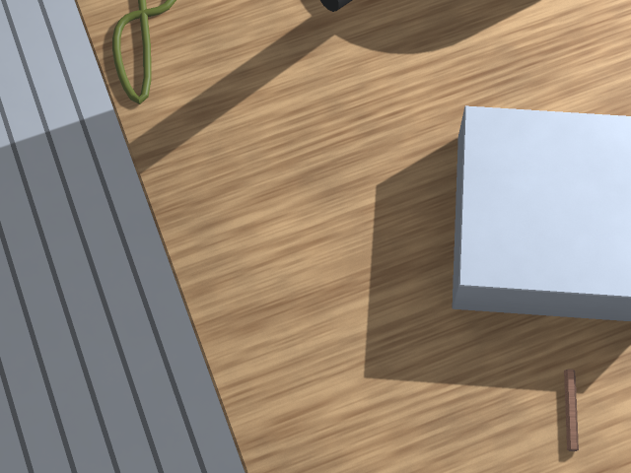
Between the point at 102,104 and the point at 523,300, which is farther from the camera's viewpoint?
the point at 102,104

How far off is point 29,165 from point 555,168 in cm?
112.5

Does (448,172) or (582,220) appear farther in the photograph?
(448,172)

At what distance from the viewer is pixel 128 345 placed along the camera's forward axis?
5.520ft

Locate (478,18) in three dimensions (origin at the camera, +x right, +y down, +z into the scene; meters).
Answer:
(0.134, -0.180, 0.963)

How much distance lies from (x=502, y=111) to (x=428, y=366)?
197 millimetres

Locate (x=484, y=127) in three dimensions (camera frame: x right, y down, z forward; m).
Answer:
(0.125, -0.081, 0.867)

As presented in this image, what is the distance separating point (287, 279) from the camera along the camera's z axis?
878mm

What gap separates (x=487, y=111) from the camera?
0.87 m

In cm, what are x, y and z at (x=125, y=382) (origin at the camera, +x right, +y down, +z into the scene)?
(-27.0, 20.8, 166.2)

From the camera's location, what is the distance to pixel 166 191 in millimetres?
907

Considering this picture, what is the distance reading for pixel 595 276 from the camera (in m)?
0.82

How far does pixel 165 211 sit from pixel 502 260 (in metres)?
0.26

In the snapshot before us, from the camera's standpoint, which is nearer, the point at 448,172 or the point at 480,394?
the point at 480,394

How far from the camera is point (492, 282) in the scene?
2.692 ft

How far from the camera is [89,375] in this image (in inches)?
65.59

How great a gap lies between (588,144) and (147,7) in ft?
1.24

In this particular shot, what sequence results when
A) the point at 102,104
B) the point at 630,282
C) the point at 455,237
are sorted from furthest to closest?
the point at 102,104
the point at 455,237
the point at 630,282

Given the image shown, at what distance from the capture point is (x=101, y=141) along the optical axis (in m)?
1.81

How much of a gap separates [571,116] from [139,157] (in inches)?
13.11

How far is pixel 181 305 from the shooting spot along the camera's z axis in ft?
5.59

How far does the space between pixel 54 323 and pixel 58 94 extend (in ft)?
1.25

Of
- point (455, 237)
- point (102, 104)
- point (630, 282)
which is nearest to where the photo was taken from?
point (630, 282)
